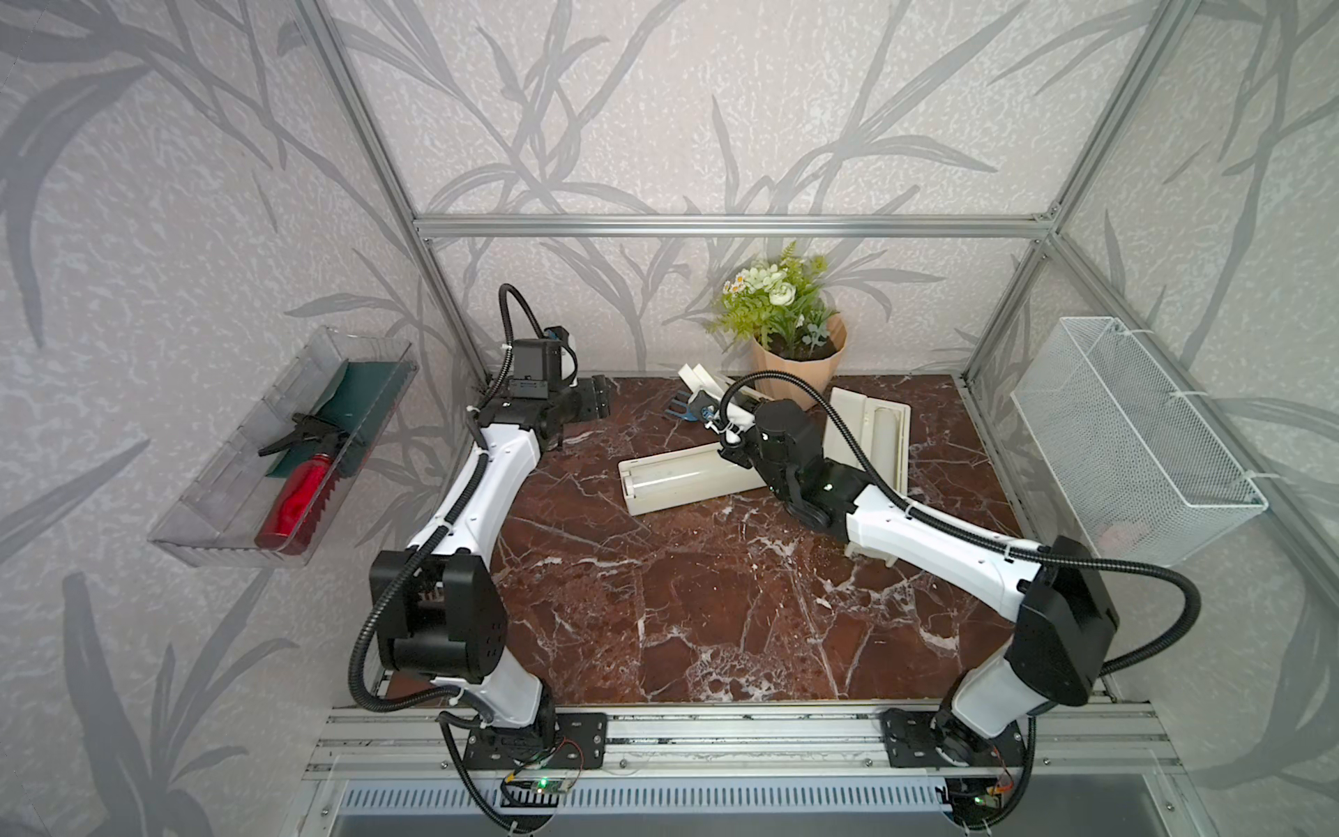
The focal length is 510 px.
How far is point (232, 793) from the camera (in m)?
0.623
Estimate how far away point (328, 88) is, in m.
0.762
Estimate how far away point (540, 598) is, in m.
0.890
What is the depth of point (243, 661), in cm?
63.9
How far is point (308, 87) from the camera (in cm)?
73.4
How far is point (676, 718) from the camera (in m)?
0.785
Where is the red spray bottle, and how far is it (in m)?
(290, 518), 0.575 m
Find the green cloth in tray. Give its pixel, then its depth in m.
(362, 393), 0.778 m
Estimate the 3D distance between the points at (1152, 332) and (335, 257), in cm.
125.1
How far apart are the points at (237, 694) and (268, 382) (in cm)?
38.8
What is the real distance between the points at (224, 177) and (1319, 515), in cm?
130.9
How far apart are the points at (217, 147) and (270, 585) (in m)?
0.543
